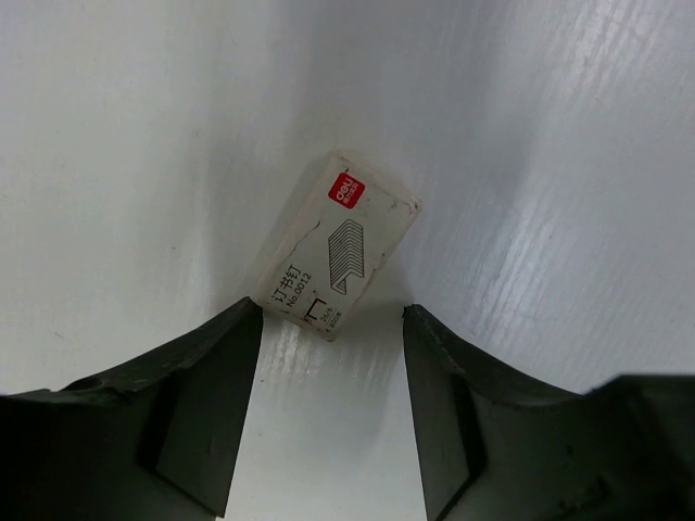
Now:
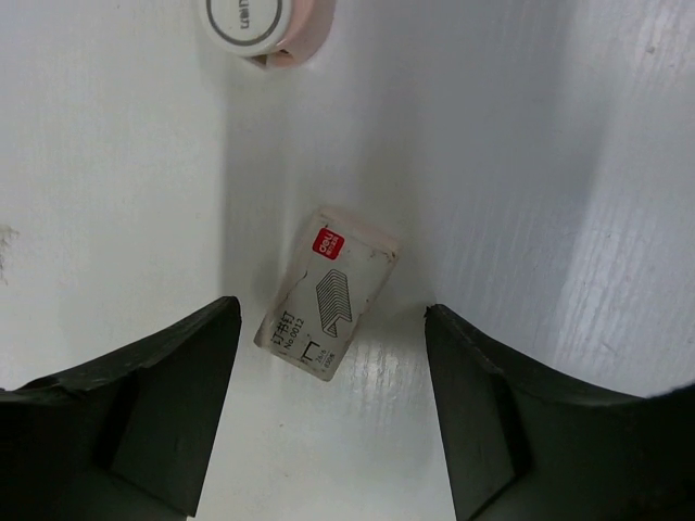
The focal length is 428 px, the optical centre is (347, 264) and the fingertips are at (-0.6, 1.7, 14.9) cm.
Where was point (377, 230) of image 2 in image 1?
[395, 180]
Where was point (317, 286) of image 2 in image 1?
[329, 237]
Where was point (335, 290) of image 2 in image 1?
[348, 242]
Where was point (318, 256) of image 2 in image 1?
[334, 204]
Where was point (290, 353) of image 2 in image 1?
[293, 311]
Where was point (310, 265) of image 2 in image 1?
[323, 214]
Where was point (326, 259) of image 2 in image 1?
[342, 208]
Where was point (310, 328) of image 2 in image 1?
[317, 284]
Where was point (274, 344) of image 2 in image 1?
[275, 301]
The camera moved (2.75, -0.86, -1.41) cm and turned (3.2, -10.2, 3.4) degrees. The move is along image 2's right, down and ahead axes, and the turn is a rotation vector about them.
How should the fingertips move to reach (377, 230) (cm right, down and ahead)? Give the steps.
Match in image 1: (395, 180)
Lens distortion: small
Corrected for the turn = (395, 180) rotated by (-3.2, 10.2, -3.4) degrees = (469, 197)
Parallax in x = 469 - 377 = 92 px
Pixels from centre = 469 - 347 = 122 px
Depth = (focal length · move right - pixels from centre · move ahead) / parallax = (428 · 2.75 - 122 · (-1.41)) / 92 = (1177 - (-172.02)) / 92 = 1349.02 / 92 = 14.7 cm
Right of the camera = (x - centre x) · depth / focal length = (377 - 347) · 14.7 / 428 = 1.0 cm
Down from the camera = (y - centre y) · depth / focal length = (230 - 264) · 14.7 / 428 = -1.2 cm
From the fingertips = (right, down, depth) - fingertips = (1.0, -1.2, 14.7) - (-0.6, 1.7, 14.9) = (1.6, -2.9, -0.2) cm
If I closed now, would that point be between the fingertips? no
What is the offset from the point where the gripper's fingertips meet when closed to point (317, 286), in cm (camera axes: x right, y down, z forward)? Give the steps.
Match in image 1: (329, 237)
Lens distortion: small
Corrected for the turn = (329, 237) rotated by (-3.2, 10.2, -3.4) degrees = (405, 260)
Parallax in x = 405 - 317 = 88 px
Pixels from centre = 405 - 347 = 58 px
Depth = (focal length · move right - pixels from centre · move ahead) / parallax = (428 · 2.75 - 58 · (-1.41)) / 88 = (1177 - (-81.78)) / 88 = 1258.78 / 88 = 14.3 cm
Right of the camera = (x - centre x) · depth / focal length = (317 - 347) · 14.3 / 428 = -1.0 cm
Down from the camera = (y - centre y) · depth / focal length = (286 - 264) · 14.3 / 428 = 0.7 cm
From the fingertips = (right, down, depth) - fingertips = (-1.0, 0.7, 14.3) - (-0.6, 1.7, 14.9) = (-0.4, -1.0, -0.6) cm
If I closed now, would that point be between the fingertips? maybe
